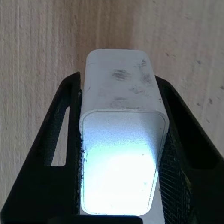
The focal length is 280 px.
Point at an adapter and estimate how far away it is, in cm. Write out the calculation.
Pixel: (123, 127)
Edge pixels: (79, 131), (167, 133)
Size in the image = √((167 − 79)² + (133 − 131)²) = 88 px
Real size ≈ 3.1 cm
Distance from the camera = focal length × real size ÷ size in the image = 280 × 3.1 ÷ 88 = 9.9 cm
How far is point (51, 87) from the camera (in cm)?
16.7
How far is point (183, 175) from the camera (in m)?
0.079
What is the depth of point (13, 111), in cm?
17.6
